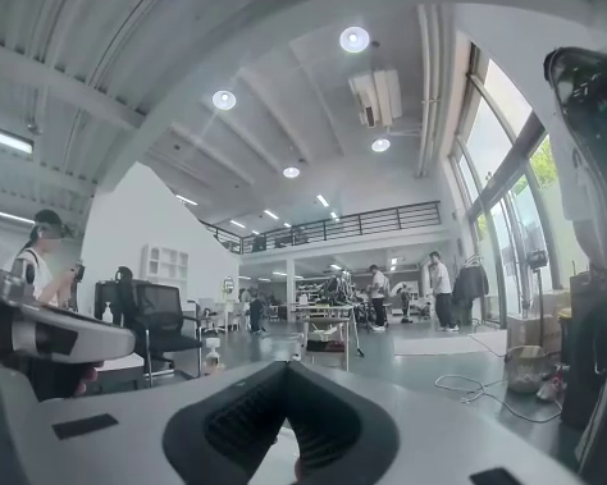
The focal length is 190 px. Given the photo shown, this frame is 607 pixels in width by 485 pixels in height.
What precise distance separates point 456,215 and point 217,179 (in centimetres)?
811.6

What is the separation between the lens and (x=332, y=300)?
2168 millimetres

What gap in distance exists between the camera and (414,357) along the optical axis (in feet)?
6.77

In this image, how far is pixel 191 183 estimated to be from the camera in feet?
23.73

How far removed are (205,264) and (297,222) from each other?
13.051ft

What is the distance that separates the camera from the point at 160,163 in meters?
5.87

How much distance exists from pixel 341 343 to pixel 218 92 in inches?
198.59

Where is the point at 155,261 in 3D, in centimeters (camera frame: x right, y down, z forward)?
(-291.7, 31.8, 321.3)

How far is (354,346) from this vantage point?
2862 mm

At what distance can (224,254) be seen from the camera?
533.1 cm

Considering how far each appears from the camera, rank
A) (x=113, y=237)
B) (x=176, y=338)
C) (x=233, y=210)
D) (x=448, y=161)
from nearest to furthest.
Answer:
1. (x=176, y=338)
2. (x=113, y=237)
3. (x=448, y=161)
4. (x=233, y=210)

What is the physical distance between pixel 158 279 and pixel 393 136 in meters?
6.90

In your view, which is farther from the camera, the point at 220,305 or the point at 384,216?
the point at 384,216

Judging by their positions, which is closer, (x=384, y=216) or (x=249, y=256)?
(x=384, y=216)

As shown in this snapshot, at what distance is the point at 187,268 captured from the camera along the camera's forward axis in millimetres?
3904

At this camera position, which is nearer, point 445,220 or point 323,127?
point 445,220

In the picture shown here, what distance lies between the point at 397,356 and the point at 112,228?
4941 mm

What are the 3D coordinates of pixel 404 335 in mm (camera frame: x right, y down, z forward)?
(2043, 1818, 3378)

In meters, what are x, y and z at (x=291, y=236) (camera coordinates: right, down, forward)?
(-0.452, -0.244, 7.222)

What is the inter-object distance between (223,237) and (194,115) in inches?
174.07

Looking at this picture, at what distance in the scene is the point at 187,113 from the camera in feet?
15.04

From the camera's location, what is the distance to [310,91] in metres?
4.50

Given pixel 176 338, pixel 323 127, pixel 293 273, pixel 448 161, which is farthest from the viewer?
pixel 293 273
